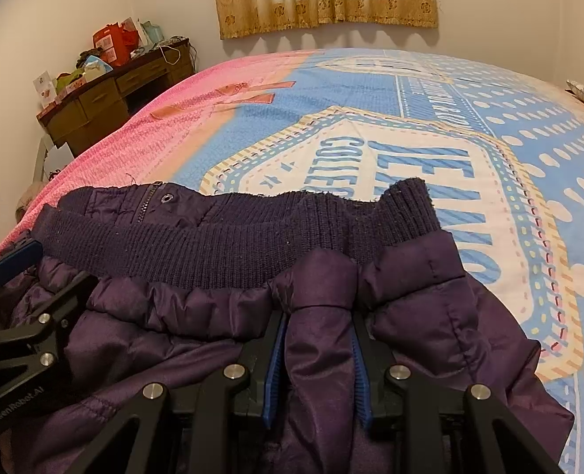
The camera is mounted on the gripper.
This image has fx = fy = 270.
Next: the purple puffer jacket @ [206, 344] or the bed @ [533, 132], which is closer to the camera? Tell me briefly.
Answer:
The purple puffer jacket, it seems.
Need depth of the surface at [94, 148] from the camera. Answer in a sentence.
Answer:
That's 427 mm.
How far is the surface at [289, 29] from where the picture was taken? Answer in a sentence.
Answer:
The depth is 1443 mm.
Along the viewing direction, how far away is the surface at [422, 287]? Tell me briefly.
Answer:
Around 99 mm.
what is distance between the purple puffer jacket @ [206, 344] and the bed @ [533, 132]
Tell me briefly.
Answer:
Around 470 mm.
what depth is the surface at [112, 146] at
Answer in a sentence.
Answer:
It's 400 mm away.
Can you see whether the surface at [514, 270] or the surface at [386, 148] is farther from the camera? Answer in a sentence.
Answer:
The surface at [386, 148] lies farther out.
